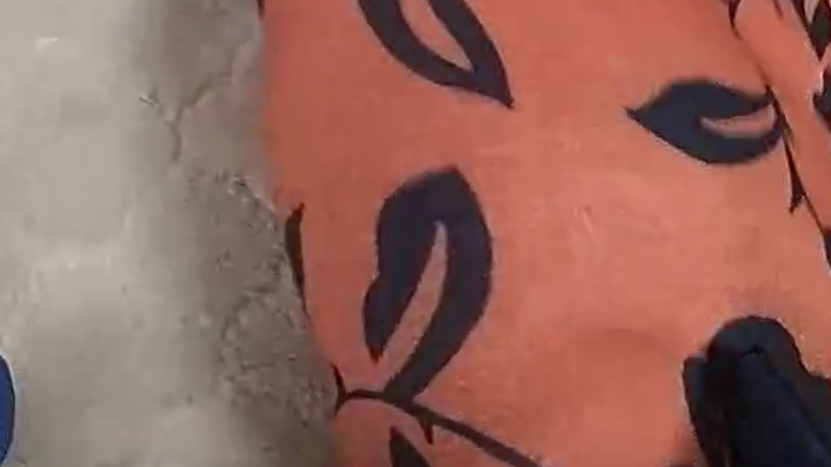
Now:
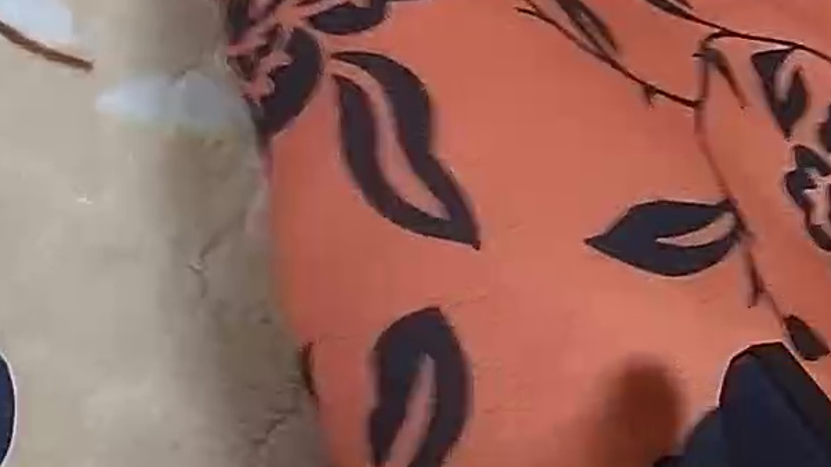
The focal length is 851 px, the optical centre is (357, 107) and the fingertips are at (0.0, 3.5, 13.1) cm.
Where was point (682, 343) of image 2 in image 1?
[722, 241]
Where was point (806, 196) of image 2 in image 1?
out of view
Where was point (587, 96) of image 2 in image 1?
out of view
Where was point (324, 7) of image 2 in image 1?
out of view
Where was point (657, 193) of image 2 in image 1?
[700, 72]
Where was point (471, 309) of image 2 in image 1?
[496, 173]
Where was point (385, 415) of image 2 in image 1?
[386, 292]
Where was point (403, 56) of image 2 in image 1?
out of view
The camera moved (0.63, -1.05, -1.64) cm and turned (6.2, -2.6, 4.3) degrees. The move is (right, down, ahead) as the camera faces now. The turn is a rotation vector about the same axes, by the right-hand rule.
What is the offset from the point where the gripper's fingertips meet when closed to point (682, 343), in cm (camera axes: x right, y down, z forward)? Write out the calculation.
Same point in image 1: (722, 241)
Lens distortion: large, but it has little effect on this depth
Corrected for the turn = (722, 241) rotated by (-6.2, 2.6, -4.3) degrees = (790, 310)
Parallax in x = 790 - 682 = 108 px
Pixels from centre = 790 - 357 = 433 px
Depth = (focal length · move right - pixels from centre · move ahead) / parallax = (851 · 0.63 - 433 · (-1.64)) / 108 = (536.13 - (-710.12)) / 108 = 1246.25 / 108 = 11.5 cm
Right of the camera ≈ 4.8 cm
Down from the camera ≈ 3.5 cm
Offset = (right, down, depth) - fingertips = (4.8, 3.5, 11.5) - (0.0, 3.5, 13.1) = (4.8, 0.0, -1.6) cm
Between the fingers? maybe
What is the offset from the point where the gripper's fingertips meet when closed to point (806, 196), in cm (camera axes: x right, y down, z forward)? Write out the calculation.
Same point in image 1: out of view, so can't triangulate
Depth by eye ≈ 16.2 cm
Right of the camera ≈ 9.5 cm
Down from the camera ≈ 1.9 cm
Offset = (right, down, depth) - fingertips = (9.5, 1.9, 16.2) - (0.0, 3.5, 13.1) = (9.5, -1.6, 3.1) cm
Between the fingers? no
